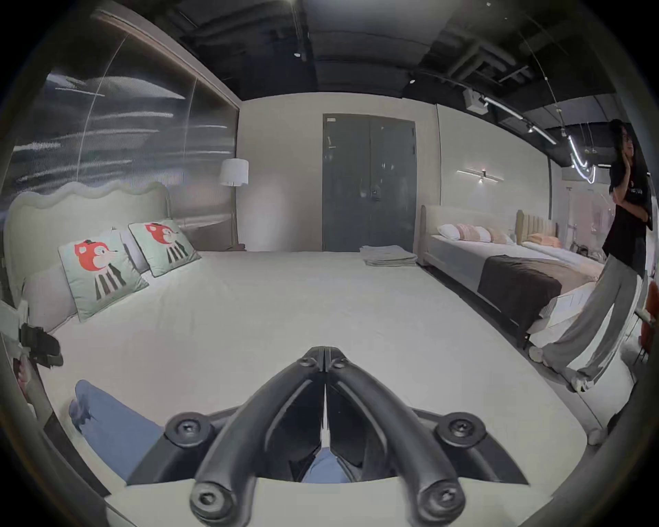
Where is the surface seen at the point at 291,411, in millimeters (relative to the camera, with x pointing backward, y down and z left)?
(-61, 57, 15)

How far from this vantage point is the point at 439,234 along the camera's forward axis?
2565 mm

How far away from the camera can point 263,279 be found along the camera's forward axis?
0.841m

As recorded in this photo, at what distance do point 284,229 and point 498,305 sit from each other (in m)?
2.819

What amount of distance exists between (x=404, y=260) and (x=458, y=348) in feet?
2.297

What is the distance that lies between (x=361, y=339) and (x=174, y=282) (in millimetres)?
895

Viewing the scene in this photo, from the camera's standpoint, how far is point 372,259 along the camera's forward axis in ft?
3.416

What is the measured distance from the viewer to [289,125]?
244.7cm

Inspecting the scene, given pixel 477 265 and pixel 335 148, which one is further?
pixel 335 148

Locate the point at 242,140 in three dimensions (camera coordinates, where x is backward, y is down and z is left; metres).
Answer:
(-2.497, -1.964, 1.386)

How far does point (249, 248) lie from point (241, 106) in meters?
2.467

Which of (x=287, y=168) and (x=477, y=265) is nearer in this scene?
(x=477, y=265)

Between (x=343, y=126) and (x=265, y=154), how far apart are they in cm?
125.2

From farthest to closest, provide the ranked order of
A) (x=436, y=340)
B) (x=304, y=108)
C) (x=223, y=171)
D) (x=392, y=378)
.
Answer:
(x=304, y=108) > (x=223, y=171) > (x=436, y=340) > (x=392, y=378)

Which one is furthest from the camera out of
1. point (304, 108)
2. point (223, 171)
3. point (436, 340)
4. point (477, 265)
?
point (304, 108)

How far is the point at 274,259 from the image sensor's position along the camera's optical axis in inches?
46.23

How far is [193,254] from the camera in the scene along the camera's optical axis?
3.682 ft

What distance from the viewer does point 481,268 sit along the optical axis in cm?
144.4

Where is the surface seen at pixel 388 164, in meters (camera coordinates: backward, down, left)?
(-2.602, -1.495, -0.886)

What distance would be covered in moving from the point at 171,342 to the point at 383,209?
2905mm

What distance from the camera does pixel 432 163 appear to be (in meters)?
2.557

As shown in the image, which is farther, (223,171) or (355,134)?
(355,134)

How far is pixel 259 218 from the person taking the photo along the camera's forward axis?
9.294ft
